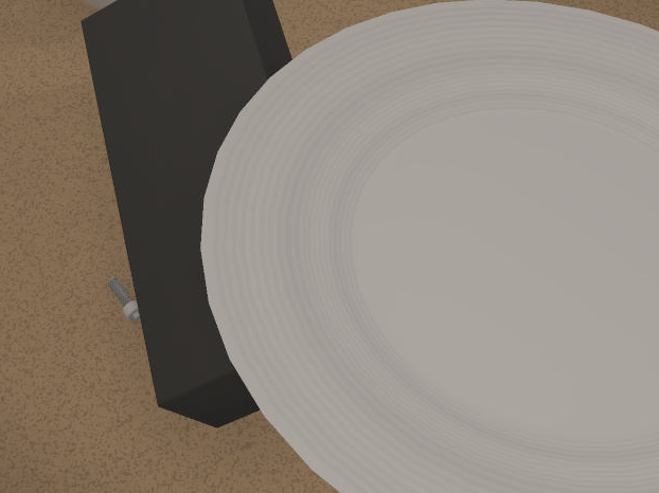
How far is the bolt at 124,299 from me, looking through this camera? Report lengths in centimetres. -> 42.4
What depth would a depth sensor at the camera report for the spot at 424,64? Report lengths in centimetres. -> 40.9
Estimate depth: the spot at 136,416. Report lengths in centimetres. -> 40.3
